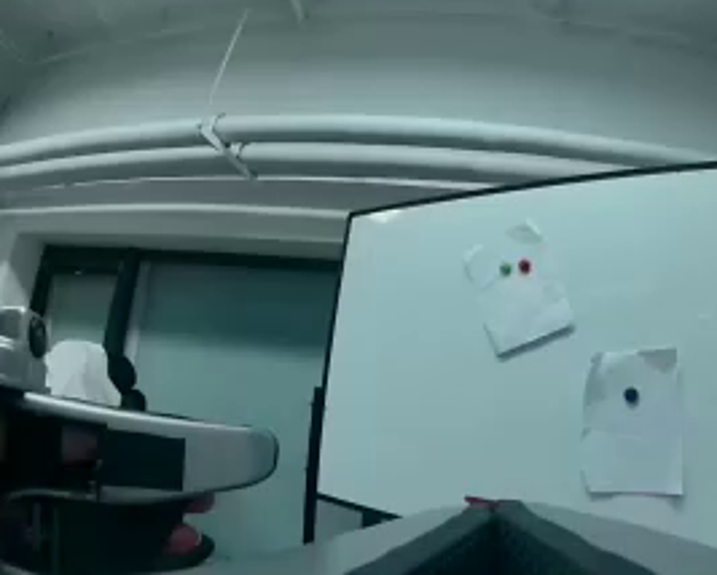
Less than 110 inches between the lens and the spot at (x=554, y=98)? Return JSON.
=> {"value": true}
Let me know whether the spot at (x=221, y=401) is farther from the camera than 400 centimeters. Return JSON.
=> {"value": false}
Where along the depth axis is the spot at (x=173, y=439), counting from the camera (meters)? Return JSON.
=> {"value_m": 0.147}
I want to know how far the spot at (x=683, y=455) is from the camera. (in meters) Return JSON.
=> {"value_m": 0.574}
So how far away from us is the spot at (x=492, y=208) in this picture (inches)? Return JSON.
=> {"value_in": 40.3}
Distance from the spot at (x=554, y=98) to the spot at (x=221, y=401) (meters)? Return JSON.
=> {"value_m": 2.381}
